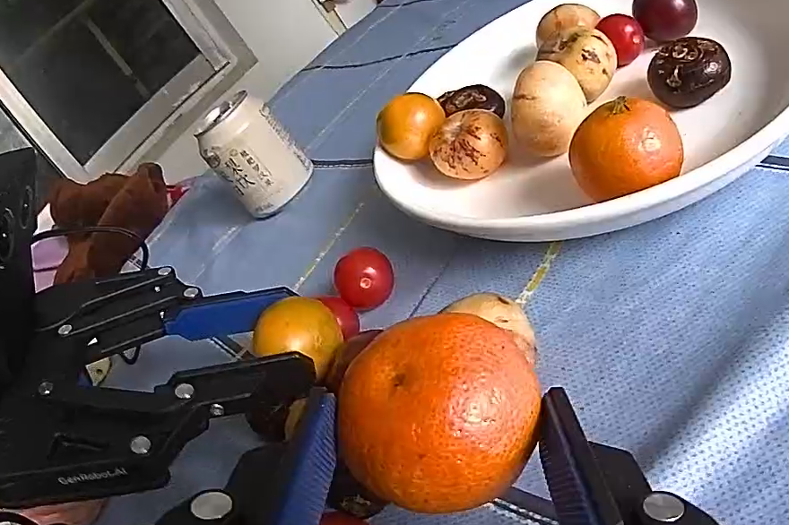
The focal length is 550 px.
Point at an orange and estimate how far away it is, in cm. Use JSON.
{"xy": [438, 405], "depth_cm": 10.5}
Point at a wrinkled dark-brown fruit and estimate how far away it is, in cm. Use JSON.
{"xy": [688, 70], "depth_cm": 23.0}
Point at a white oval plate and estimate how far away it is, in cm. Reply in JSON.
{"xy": [773, 30], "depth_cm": 23.5}
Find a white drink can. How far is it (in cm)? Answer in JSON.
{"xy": [249, 150], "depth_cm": 38.9}
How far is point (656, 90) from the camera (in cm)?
24.7
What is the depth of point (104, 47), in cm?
124.5
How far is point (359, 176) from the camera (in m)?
0.391
